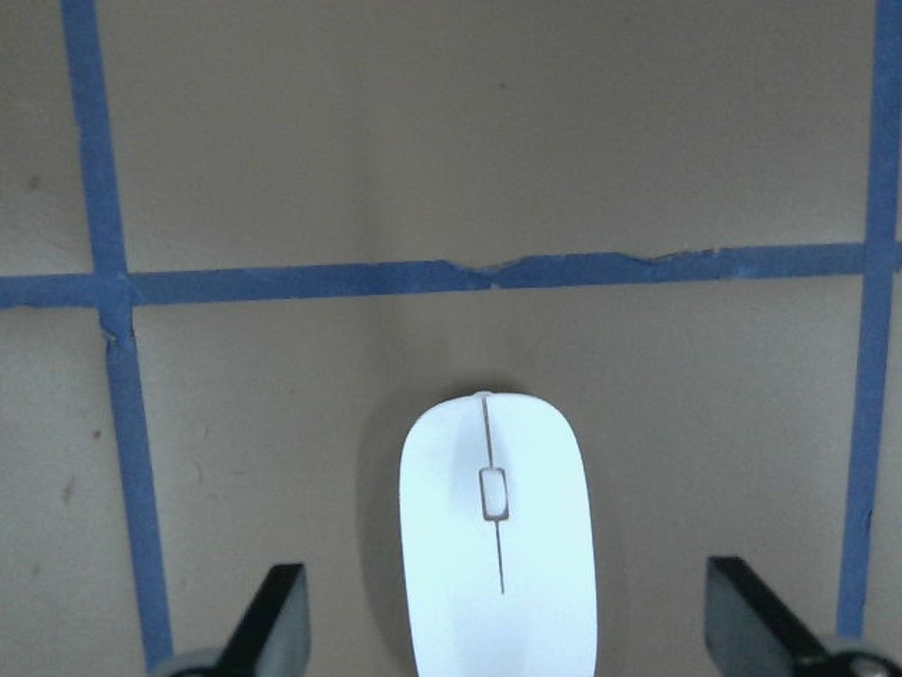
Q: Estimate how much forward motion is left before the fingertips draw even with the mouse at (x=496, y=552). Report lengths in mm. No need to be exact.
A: Roughly 34 millimeters
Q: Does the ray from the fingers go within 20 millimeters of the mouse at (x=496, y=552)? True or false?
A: True
